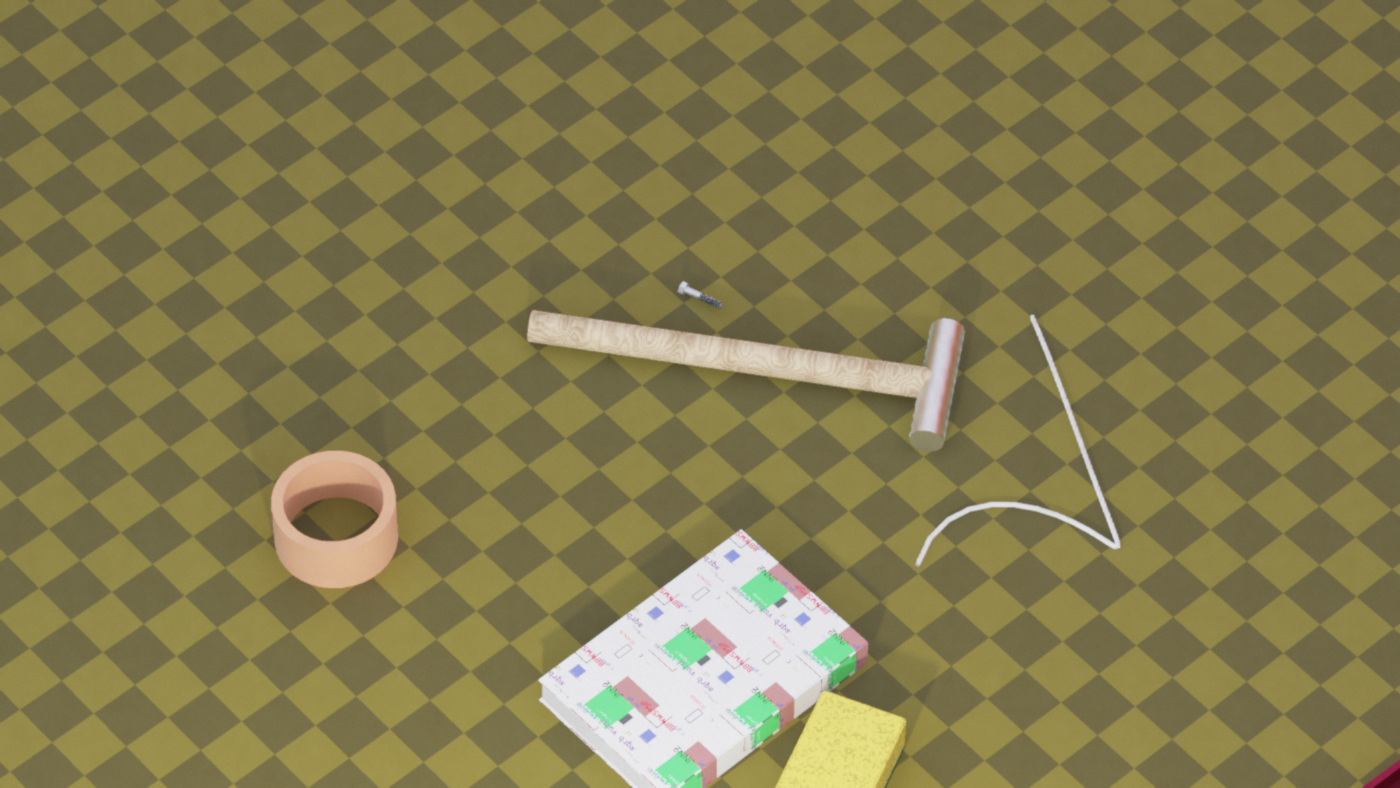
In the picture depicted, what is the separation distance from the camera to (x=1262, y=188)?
14.750 ft

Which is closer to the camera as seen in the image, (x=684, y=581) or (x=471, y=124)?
(x=684, y=581)

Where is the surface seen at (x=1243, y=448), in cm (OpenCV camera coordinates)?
(41.8, 4.2, 434.0)

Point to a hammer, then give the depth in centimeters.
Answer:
(781, 362), 435.9 centimeters

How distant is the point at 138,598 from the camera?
4250 millimetres

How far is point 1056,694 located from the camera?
420.2 centimetres

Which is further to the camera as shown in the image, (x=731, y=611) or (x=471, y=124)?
(x=471, y=124)

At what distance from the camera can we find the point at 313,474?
4.278 meters

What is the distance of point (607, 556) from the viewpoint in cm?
427.6

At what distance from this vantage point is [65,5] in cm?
460.5

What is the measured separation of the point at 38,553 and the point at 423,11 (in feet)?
2.000

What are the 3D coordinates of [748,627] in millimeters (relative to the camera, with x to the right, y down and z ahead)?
(36, 174, 4204)

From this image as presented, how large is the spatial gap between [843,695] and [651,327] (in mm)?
361

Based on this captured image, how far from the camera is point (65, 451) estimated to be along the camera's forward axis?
433.3cm

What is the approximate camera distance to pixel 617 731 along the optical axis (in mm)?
4148

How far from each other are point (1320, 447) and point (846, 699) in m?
0.455

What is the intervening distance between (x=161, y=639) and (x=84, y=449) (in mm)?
190
